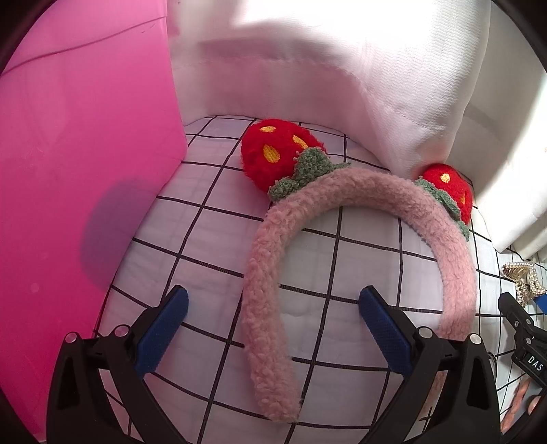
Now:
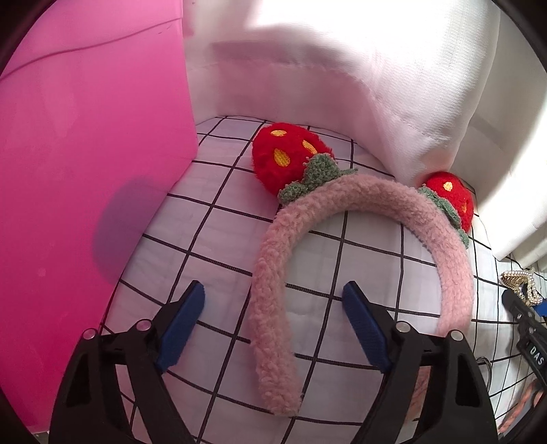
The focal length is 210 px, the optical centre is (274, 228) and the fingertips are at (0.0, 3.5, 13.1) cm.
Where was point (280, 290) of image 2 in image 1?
[273, 291]
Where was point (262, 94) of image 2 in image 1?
[251, 91]
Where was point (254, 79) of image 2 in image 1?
[243, 76]
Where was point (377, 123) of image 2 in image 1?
[369, 116]
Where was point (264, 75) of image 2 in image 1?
[254, 72]
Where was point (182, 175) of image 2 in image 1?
[171, 176]
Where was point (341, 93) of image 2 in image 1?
[332, 86]
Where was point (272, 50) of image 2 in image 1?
[261, 46]
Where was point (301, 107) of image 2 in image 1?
[292, 102]
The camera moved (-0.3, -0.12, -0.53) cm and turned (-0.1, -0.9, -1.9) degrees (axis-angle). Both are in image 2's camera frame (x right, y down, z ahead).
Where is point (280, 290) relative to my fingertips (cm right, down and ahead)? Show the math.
Same point in image 1: (273, 291)
Lens distortion: small
With the camera's turn undone = (273, 291) rotated by (0.1, 0.9, 1.9) degrees = (274, 291)
Shift in x = 274 − 280 = -6 px, too small to triangulate
Depth by eye ≈ 10.1 cm
Right of the camera = (x − centre x) × depth ÷ focal length = (280 − 274) × 10.1 ÷ 210 = 0.3 cm
Down from the camera = (y − centre y) × depth ÷ focal length = (290 − 228) × 10.1 ÷ 210 = 3.0 cm
Offset = (right, down, depth) − fingertips = (0.3, 3.0, 10.1) − (0.0, 3.5, 13.1) = (0.3, -0.5, -3.0) cm
Is that point where the fingertips would close? maybe
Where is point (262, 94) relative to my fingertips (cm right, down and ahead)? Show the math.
Same point in image 1: (251, 91)
Lens distortion: too large to triangulate
Depth by eye ≈ 18.1 cm
Right of the camera ≈ -1.2 cm
Down from the camera ≈ -13.5 cm
Offset = (right, down, depth) − fingertips = (-1.2, -13.5, 18.1) − (0.0, 3.5, 13.1) = (-1.2, -17.0, 5.0) cm
Is that point where the fingertips would close? no
